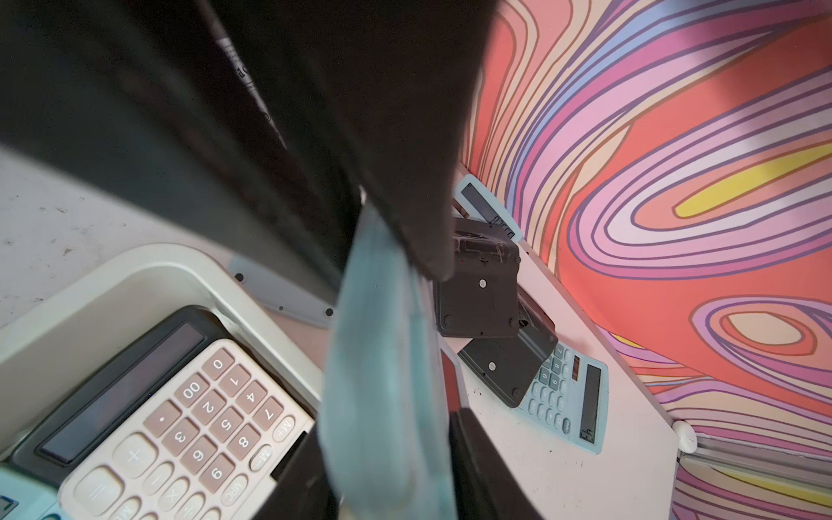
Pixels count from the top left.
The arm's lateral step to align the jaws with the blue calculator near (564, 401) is 8.7 inches to the right.
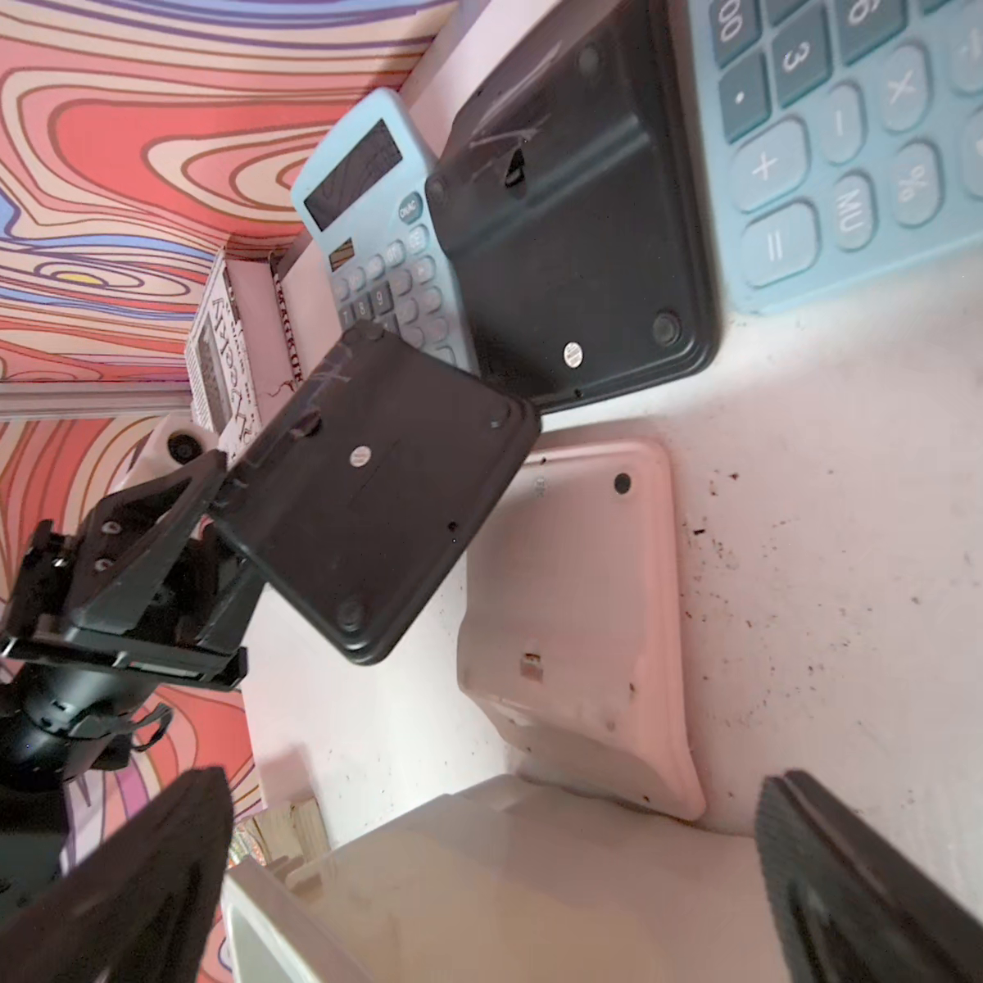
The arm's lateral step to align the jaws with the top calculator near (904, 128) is 3.9 inches to the right.
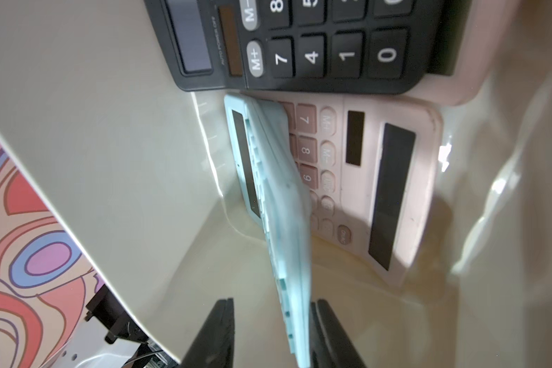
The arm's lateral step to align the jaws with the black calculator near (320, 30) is 0.8 inches to the right.
